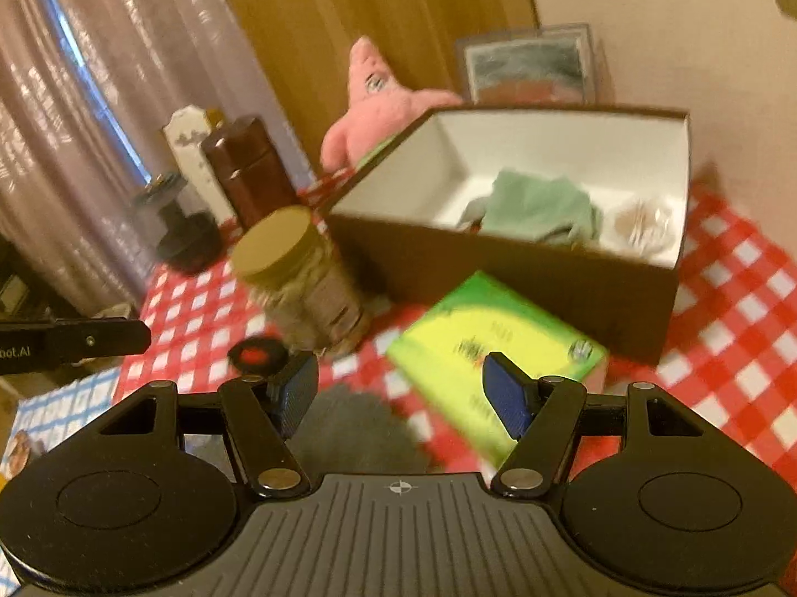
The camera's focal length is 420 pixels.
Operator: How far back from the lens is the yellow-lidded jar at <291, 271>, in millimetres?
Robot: roughly 357 millimetres
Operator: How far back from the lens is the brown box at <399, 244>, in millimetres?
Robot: roughly 371 millimetres
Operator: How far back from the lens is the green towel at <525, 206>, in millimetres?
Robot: roughly 446 millimetres
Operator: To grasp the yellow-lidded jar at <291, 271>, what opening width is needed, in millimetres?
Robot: roughly 86 millimetres
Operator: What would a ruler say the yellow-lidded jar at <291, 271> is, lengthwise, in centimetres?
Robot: roughly 15.9 centimetres
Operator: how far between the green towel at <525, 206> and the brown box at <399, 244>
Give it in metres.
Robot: roughly 0.166 metres
